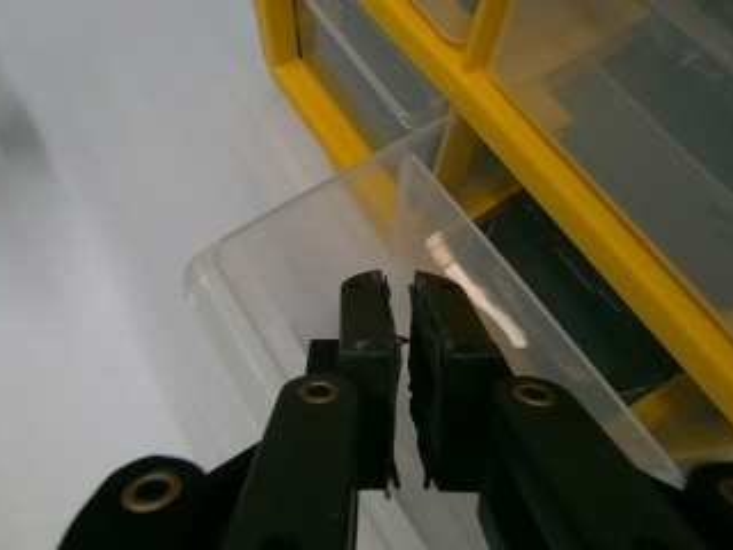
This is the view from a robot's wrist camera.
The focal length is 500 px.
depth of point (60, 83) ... 29 centimeters.
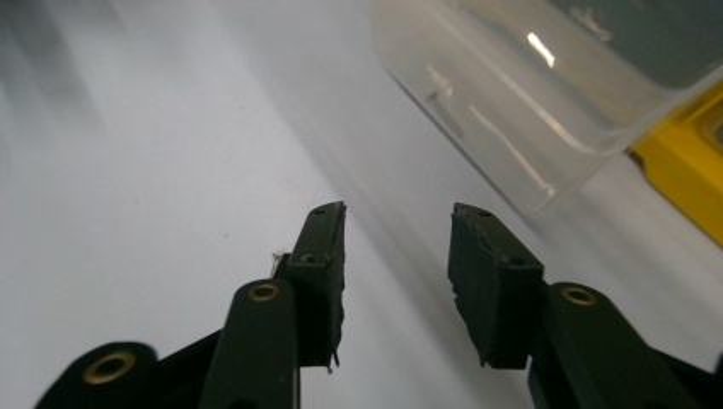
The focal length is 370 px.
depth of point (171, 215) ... 18 centimeters.
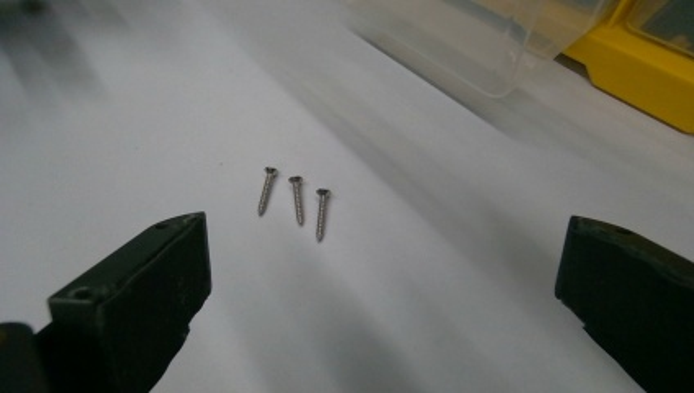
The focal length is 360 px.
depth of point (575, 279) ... 8 centimeters.
